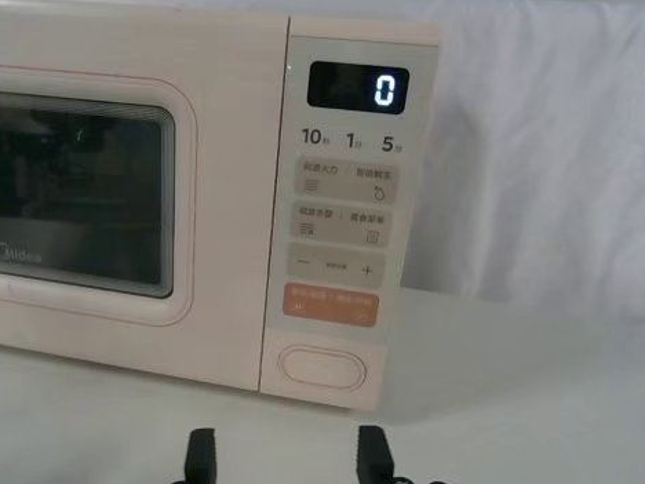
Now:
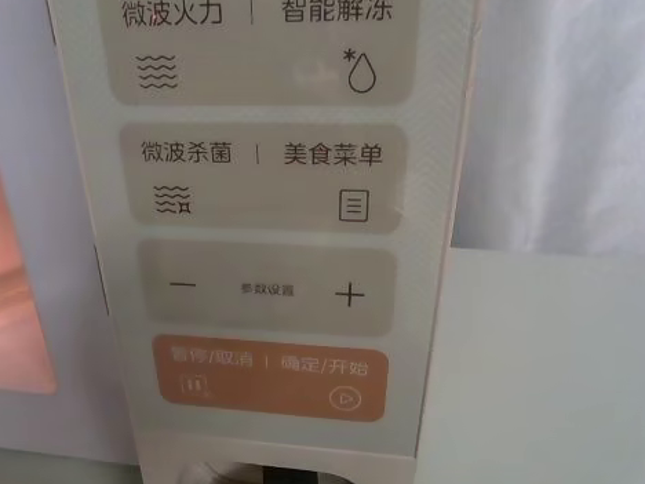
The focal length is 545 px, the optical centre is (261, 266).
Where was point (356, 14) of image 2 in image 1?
[379, 176]
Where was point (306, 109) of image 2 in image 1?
[360, 203]
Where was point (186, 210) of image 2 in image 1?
[311, 233]
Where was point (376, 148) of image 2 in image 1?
[382, 218]
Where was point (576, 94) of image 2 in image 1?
[503, 201]
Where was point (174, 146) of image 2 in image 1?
[312, 210]
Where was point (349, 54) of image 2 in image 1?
[376, 187]
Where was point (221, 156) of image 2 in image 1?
[328, 215]
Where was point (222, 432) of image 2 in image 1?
[305, 330]
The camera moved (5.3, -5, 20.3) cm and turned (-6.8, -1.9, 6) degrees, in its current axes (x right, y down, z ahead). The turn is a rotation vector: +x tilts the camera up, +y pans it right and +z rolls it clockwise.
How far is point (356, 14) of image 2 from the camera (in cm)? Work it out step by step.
In image 1: (379, 176)
Lens distortion: small
With the camera's turn undone = (379, 176) rotated by (6.8, 1.9, -6) degrees = (388, 94)
Shift in y = 94 - 14 = 80 px
Pixels from centre = 94 - 266 = -172 px
Depth = (focal length * move down - pixels from centre * move ahead) / shift = (545 * (-5) - (-172) * 20.3) / 80 = (-2725 - (-3491.6)) / 80 = 766.6 / 80 = 9.6 cm
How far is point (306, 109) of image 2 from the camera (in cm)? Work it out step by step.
In image 1: (360, 203)
Lens distortion: small
With the camera's turn undone = (360, 203) rotated by (6.8, 1.9, -6) degrees = (370, 124)
Shift in x = 370 - 306 = 64 px
Pixels from centre = 370 - 261 = 109 px
Depth = (focal length * move right - pixels from centre * move ahead) / shift = (545 * 5.3 - 109 * 20.3) / 64 = (2888.5 - 2212.7) / 64 = 675.8 / 64 = 10.6 cm
